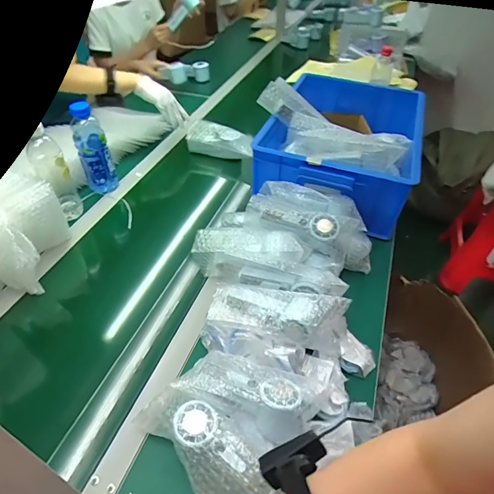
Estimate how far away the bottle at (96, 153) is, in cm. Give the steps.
Opposite edges: (77, 101), (107, 193)
Actual span ~ 22.6 cm
Span in the image = sqrt((107 - 77)**2 + (193 - 101)**2) = 97 px
Focal length ~ 370 px
Depth = focal length * actual span / span in the image = 370 * 22.6 / 97 = 86.2 cm
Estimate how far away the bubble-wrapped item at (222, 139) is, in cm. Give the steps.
Opposite edges: (186, 135), (251, 149)
Actual span ~ 18.9 cm
Span in the image = sqrt((251 - 186)**2 + (149 - 135)**2) = 66 px
Depth = focal length * actual span / span in the image = 370 * 18.9 / 66 = 106.0 cm
